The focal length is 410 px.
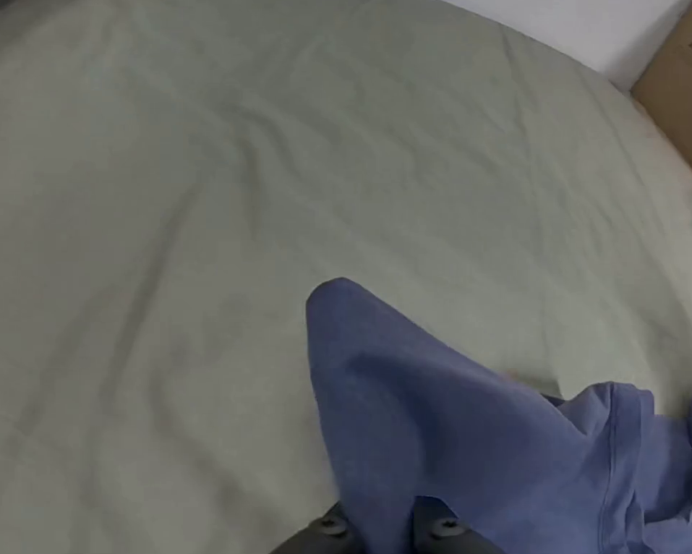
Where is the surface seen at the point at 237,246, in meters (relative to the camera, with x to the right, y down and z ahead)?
(-0.062, -0.018, 0.231)

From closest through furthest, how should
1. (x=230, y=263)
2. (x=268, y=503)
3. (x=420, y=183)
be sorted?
(x=268, y=503), (x=230, y=263), (x=420, y=183)

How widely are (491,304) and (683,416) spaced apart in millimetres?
196

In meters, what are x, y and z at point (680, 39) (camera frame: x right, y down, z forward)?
(0.881, -0.699, 0.755)

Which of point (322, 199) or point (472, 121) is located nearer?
point (322, 199)

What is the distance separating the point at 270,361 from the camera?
0.634 feet

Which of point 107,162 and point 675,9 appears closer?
point 107,162

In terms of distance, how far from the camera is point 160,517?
13.8cm

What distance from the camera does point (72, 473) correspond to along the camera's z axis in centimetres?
13.8

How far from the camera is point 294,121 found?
12.69 inches

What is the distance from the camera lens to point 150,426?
16.0cm

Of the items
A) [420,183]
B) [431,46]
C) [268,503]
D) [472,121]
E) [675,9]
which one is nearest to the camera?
[268,503]

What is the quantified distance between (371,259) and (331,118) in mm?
156

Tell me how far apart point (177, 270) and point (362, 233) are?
115 mm

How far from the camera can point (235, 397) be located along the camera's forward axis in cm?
17.8

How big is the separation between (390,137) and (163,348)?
9.96 inches

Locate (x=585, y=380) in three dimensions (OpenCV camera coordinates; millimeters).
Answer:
(158, 66, 234)

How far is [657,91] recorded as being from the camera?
849mm

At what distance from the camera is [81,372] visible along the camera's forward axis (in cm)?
16.6

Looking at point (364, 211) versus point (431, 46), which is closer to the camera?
point (364, 211)

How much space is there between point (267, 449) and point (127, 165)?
0.683 ft

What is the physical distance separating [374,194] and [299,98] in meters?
0.13

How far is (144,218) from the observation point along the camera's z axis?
0.23 metres
